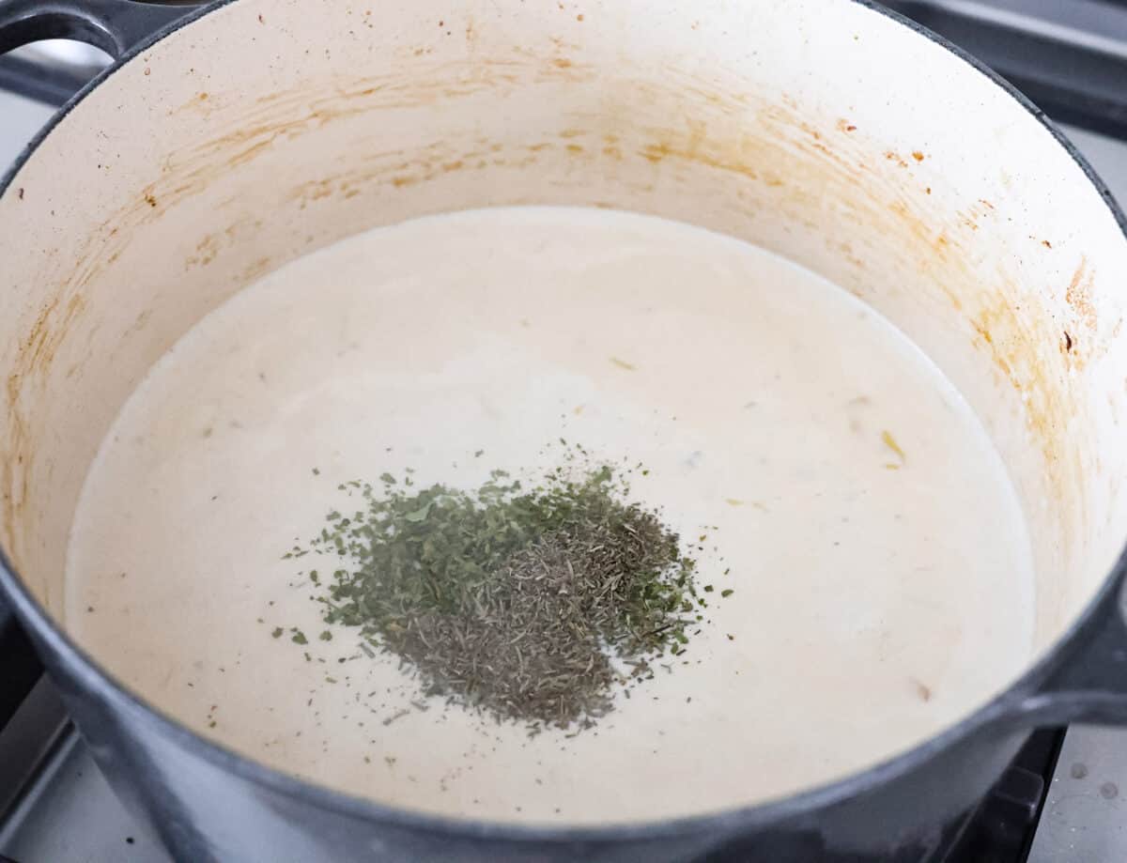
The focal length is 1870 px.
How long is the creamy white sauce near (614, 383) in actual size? 22.4 cm.
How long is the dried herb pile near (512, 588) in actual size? 8.9 cm.
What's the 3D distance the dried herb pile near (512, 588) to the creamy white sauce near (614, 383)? 8.0 cm.
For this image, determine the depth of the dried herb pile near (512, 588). 40.4 cm.
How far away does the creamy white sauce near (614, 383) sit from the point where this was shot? 46.5 cm.
